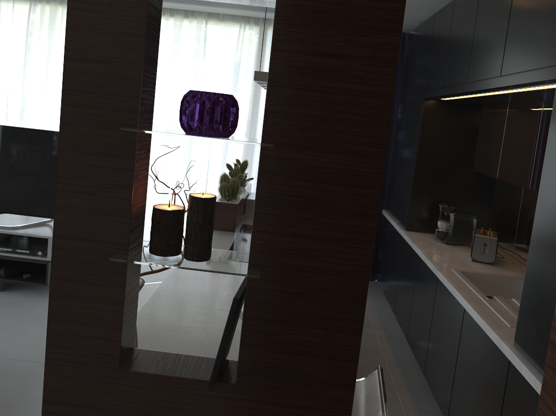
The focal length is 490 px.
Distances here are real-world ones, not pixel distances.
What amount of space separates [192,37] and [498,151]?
10.3 feet

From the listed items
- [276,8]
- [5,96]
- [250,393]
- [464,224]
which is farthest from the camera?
[5,96]

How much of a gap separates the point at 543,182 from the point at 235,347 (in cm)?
135

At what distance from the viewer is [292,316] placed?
3.72ft

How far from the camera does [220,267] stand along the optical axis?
3.66 ft

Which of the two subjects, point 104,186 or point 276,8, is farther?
point 104,186

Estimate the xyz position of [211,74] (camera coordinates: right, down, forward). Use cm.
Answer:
(-68, -138, 493)

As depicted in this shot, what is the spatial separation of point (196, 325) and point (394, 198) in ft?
10.1

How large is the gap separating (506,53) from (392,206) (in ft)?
8.08

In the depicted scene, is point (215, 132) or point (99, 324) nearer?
point (215, 132)

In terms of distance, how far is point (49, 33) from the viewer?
194 inches

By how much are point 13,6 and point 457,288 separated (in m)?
5.03

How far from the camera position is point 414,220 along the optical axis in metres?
4.08

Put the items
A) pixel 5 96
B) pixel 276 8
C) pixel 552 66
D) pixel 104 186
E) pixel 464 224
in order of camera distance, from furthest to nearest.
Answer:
pixel 5 96 > pixel 464 224 > pixel 552 66 > pixel 104 186 > pixel 276 8

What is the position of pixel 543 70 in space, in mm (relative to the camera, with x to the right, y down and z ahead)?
(1109, -575, 1986)

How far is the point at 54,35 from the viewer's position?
4.96 metres

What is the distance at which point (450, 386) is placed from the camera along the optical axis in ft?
9.08

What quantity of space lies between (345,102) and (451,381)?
224 centimetres

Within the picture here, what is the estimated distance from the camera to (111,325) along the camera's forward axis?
1156mm

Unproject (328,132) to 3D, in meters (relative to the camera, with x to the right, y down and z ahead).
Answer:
(0.11, -0.16, 1.05)

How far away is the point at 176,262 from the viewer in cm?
112

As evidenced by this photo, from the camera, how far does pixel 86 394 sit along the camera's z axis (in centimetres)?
119

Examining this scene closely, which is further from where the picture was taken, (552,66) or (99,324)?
(552,66)
